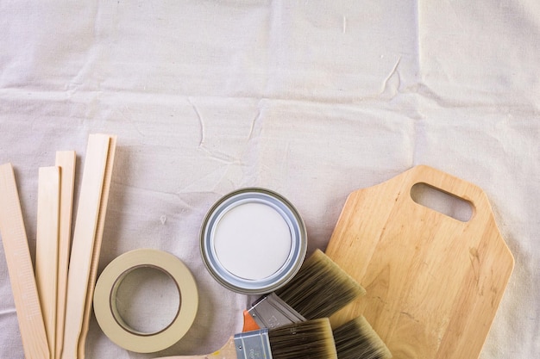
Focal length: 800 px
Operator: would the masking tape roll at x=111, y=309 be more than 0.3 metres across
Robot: no
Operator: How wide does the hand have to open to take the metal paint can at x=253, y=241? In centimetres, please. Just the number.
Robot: 11.0
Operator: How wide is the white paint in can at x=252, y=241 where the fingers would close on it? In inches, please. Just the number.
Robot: 3.2
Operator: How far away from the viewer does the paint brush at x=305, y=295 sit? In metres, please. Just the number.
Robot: 0.838
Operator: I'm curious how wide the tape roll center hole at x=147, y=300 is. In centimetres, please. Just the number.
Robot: 7.6
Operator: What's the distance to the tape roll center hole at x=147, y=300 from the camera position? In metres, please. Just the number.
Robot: 0.886
